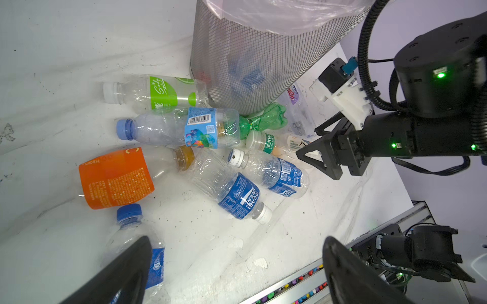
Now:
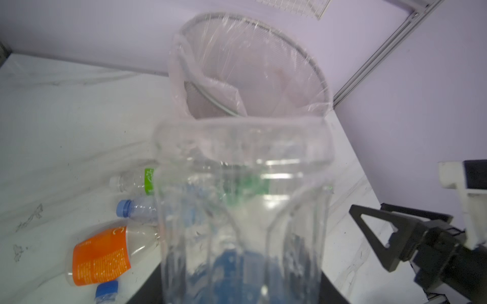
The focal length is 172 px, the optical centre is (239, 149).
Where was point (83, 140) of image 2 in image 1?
[47, 45]
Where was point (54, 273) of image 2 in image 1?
[56, 202]
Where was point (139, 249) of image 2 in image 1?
[159, 173]
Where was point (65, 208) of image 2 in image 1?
[47, 129]
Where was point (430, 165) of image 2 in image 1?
hidden
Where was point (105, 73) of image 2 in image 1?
out of view
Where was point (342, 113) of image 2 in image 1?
[345, 43]
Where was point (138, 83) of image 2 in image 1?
out of view
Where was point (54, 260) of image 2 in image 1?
[51, 188]
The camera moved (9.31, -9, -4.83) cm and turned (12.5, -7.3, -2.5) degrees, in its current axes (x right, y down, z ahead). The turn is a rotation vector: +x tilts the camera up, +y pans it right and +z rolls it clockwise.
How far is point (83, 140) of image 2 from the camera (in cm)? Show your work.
Match in image 1: (47, 45)
Lens distortion: small, but non-square pixels can throw off triangulation
Depth ~ 40.9 cm
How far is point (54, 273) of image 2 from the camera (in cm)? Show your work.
Match in image 1: (56, 202)
Lens distortion: small, but non-square pixels can throw off triangulation
Depth ~ 29.6 cm
